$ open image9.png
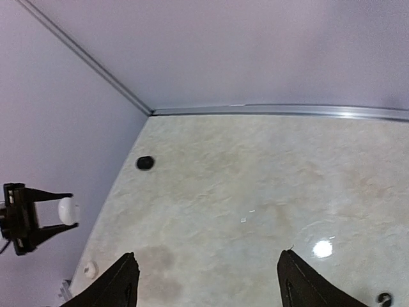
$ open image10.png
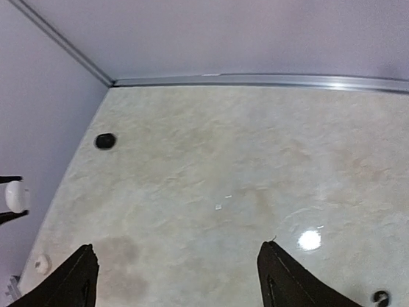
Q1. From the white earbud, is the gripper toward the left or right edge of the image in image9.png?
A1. Right

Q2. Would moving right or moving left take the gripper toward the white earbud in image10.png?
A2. Left

